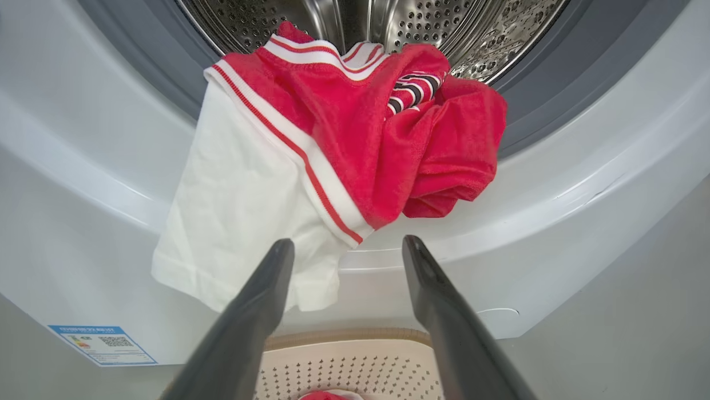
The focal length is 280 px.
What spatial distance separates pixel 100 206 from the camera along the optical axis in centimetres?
16.7

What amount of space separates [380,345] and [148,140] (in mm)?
263

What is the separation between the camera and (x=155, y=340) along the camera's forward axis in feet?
0.95

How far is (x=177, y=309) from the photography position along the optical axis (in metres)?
0.25

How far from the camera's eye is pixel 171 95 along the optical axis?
0.14 metres

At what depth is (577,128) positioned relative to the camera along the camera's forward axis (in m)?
0.19

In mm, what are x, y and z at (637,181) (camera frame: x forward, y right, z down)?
(215, 227, -14)

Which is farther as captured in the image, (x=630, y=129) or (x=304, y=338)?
(x=304, y=338)

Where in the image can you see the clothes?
(333,140)

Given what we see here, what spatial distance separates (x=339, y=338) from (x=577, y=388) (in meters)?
0.35

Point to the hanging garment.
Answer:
(348, 242)

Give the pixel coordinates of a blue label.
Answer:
[102, 345]

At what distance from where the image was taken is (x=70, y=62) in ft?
0.41

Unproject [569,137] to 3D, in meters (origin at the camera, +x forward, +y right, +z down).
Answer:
(0.197, 0.154, -0.045)

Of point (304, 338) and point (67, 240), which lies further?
point (304, 338)

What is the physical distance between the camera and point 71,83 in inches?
5.20

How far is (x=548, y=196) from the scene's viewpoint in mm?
224

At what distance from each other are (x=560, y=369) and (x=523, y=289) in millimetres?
175

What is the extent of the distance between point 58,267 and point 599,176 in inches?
16.39

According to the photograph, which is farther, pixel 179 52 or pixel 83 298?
pixel 83 298
